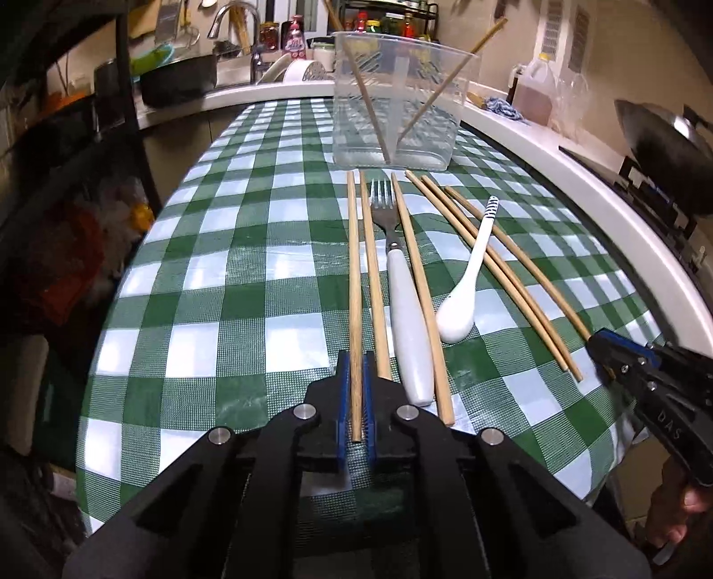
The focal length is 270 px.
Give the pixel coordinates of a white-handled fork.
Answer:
(408, 321)

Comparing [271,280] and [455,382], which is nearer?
[455,382]

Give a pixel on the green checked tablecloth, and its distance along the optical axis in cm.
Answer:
(250,285), 15.6 cm

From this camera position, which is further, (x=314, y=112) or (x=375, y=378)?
(x=314, y=112)

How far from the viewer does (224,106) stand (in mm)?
515

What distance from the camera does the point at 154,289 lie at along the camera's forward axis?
0.483 ft

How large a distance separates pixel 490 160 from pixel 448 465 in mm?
432

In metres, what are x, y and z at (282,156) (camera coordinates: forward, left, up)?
(0.293, 0.090, 0.161)

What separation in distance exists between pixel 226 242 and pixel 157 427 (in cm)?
13.4

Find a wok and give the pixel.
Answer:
(664, 138)

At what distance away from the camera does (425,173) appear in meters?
0.29

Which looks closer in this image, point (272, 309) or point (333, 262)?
point (272, 309)

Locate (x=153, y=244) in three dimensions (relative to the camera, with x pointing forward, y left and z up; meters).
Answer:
(0.176, 0.166, 0.037)

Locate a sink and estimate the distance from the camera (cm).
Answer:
(236, 76), 81.7 cm

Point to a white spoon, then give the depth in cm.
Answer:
(464, 294), 14.9 cm

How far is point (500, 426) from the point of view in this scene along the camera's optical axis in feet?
0.35

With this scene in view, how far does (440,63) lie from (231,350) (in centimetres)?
31.3

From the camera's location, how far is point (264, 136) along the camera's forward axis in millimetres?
354

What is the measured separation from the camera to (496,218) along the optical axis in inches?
9.18

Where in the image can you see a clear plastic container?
(401,120)

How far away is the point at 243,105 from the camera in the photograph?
533 millimetres

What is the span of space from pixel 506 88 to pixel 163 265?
107.5cm

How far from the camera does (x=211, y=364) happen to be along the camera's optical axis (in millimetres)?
121
